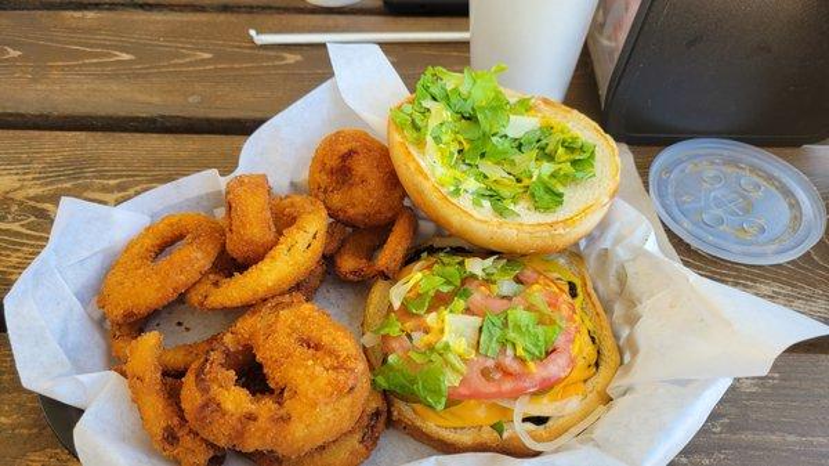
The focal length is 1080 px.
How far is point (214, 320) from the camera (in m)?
0.53
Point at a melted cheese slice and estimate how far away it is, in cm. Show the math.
Location: (550, 396)
Edge pixels: (440, 426), (589, 321)
Size in pixels = √((589 − 440)² + (426 − 321)²) = 182 px
Actual size ≈ 8.2 cm
Distance = focal length × actual size ÷ size in pixels = 1080 × 8.2 ÷ 182 = 48.7 cm
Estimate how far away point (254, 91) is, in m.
0.66
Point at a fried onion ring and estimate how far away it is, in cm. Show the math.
Location: (293, 379)
Edge pixels: (183, 408), (364, 358)
Size in pixels = √((364 − 183)² + (408 − 358)²) = 188 px
Actual size ≈ 7.9 cm
Distance = focal length × actual size ÷ size in pixels = 1080 × 7.9 ÷ 188 = 45.4 cm
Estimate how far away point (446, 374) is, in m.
0.47
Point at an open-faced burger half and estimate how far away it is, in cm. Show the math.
Location: (491, 349)
Edge pixels: (364, 340), (618, 360)
Size in pixels = √((618 − 364)² + (360 − 340)²) = 255 px
Actual size ≈ 11.5 cm
Distance = focal length × actual size ÷ size in pixels = 1080 × 11.5 ÷ 255 = 48.7 cm
